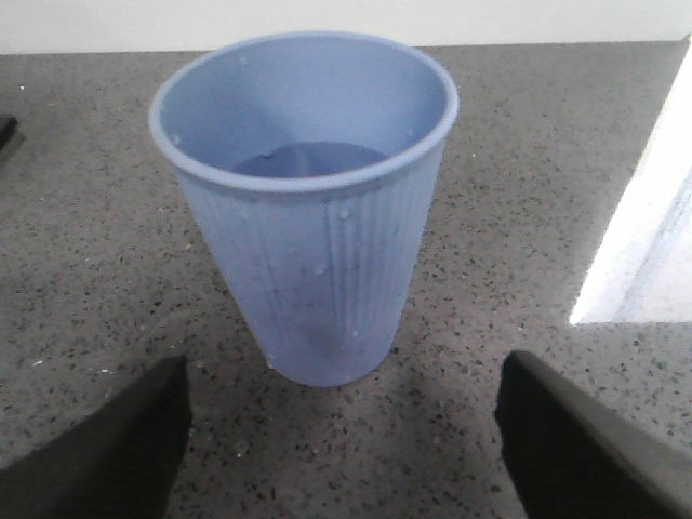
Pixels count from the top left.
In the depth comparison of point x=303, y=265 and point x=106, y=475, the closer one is point x=106, y=475.
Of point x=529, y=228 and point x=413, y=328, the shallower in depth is point x=413, y=328.
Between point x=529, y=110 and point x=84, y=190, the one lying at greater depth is point x=529, y=110.
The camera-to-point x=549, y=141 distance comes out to 31.1 cm.
